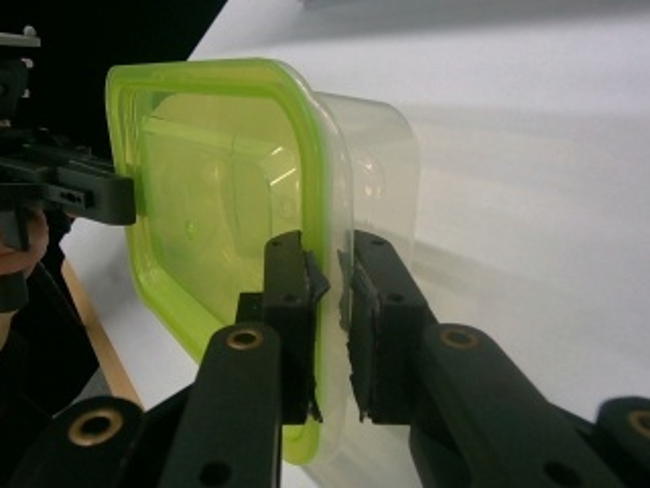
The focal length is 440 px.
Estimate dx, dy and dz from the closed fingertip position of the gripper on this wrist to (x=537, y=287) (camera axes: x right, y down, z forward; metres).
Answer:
(0.069, 0.008, 0.037)

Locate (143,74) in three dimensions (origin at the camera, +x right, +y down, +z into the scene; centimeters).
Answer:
(-8.3, -7.8, 19.5)

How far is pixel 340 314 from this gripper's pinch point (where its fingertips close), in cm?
1.8

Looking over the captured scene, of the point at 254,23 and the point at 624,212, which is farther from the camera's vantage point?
the point at 254,23

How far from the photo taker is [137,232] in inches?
9.72

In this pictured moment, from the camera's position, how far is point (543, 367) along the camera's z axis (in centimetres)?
13.8

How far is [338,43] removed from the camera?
0.961ft

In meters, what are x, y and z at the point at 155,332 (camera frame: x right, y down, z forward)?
(-0.108, 0.056, 0.273)

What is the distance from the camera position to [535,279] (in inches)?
5.94

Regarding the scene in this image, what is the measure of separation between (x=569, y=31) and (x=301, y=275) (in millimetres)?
170

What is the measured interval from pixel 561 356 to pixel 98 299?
0.328 meters

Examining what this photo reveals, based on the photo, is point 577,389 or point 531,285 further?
point 531,285

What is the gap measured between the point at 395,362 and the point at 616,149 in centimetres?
12.6

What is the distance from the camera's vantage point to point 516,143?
0.178m

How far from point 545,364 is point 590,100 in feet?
0.320

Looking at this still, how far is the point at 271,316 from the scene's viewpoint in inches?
2.99

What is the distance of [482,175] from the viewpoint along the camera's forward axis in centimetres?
18.0

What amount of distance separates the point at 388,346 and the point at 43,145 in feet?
0.874

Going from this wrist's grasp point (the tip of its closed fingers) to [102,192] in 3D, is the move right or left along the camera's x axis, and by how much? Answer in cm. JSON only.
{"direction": "left", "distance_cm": 11.5}

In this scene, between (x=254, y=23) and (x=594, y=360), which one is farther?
(x=254, y=23)

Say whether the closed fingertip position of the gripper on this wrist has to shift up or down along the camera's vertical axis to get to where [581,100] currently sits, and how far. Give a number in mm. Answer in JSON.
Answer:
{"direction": "up", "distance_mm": 59}

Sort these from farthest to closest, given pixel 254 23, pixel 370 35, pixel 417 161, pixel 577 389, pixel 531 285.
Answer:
1. pixel 254 23
2. pixel 370 35
3. pixel 417 161
4. pixel 531 285
5. pixel 577 389

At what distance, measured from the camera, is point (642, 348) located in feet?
0.413

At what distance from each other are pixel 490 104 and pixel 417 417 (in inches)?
6.25

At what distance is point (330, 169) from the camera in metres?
0.093

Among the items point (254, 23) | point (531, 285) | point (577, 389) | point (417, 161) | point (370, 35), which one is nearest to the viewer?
point (577, 389)

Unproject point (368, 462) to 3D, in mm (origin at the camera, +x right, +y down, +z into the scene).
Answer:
(15, 77, 156)
